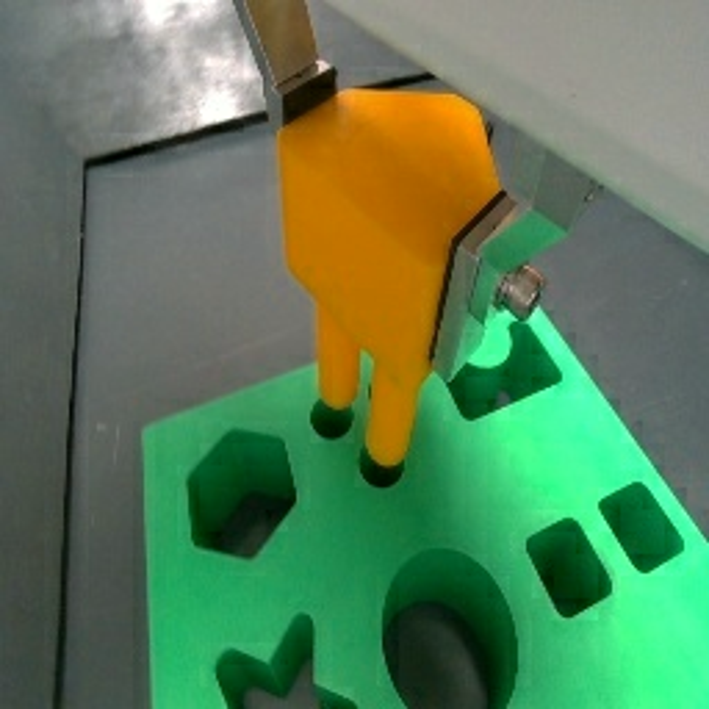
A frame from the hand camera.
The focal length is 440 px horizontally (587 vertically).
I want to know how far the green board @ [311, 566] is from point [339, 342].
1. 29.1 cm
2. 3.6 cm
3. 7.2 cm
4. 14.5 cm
3.
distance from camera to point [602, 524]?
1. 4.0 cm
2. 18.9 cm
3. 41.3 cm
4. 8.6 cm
2.
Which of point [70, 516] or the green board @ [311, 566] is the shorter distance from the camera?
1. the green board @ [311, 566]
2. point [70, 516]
1.
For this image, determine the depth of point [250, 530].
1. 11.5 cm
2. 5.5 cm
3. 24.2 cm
3.
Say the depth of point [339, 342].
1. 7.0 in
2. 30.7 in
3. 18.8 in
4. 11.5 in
1.
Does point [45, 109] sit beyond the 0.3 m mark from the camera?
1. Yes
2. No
1.
